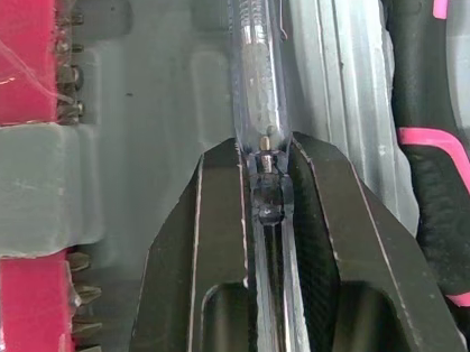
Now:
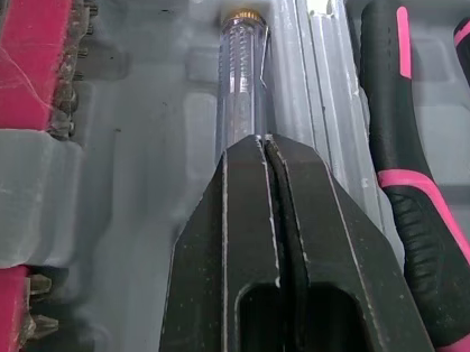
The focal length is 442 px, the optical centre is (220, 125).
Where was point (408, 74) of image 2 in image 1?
[443, 14]
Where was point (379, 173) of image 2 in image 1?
[400, 130]
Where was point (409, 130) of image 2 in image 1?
[438, 83]
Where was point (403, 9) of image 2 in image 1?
out of view
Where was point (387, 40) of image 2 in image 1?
out of view
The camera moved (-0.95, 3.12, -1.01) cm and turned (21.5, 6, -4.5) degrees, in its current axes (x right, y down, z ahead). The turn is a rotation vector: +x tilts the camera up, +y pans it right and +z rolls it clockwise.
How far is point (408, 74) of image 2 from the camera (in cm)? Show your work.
Match in image 1: (443, 14)
Lens distortion: small
With the camera's turn undone = (443, 14) rotated by (-21.5, -6, 4.5) degrees = (386, 199)
Shift in y = 199 - 74 = 125 px
Pixels from centre = 199 - 125 = 74 px
Depth = (focal length * move down - pixels from centre * move ahead) / shift = (442 * 3.12 - 74 * (-1.01)) / 125 = (1379.04 - (-74.74)) / 125 = 1453.78 / 125 = 11.6 cm
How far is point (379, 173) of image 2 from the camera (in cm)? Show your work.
Match in image 1: (400, 130)
Lens distortion: small
With the camera's turn undone = (400, 130) rotated by (-21.5, -6, 4.5) degrees = (352, 315)
Shift in y = 315 - 173 = 142 px
Pixels from centre = 315 - 125 = 190 px
Depth = (focal length * move down - pixels from centre * move ahead) / shift = (442 * 3.12 - 190 * (-1.01)) / 142 = (1379.04 - (-191.9)) / 142 = 1570.94 / 142 = 11.1 cm
